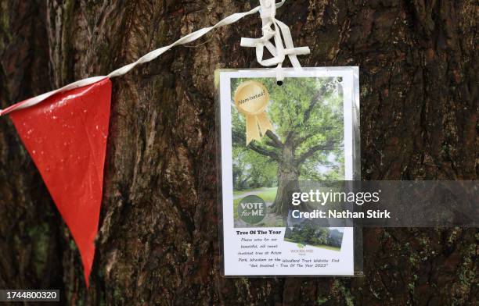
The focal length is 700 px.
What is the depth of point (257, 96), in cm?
97.8
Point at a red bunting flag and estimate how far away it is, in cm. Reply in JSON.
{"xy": [70, 156], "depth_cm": 105.1}
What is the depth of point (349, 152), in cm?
98.1
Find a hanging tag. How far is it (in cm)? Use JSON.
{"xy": [286, 170], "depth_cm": 98.7}
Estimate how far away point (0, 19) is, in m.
1.217
